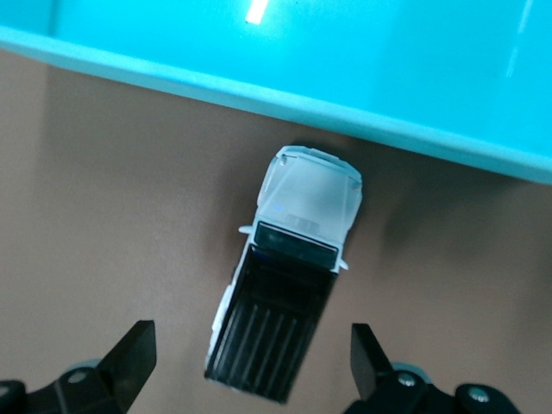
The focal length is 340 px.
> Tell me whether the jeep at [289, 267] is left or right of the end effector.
right
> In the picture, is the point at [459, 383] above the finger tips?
no
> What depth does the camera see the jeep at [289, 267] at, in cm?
14.9
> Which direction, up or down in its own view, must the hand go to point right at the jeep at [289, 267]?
up
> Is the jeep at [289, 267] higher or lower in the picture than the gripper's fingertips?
higher
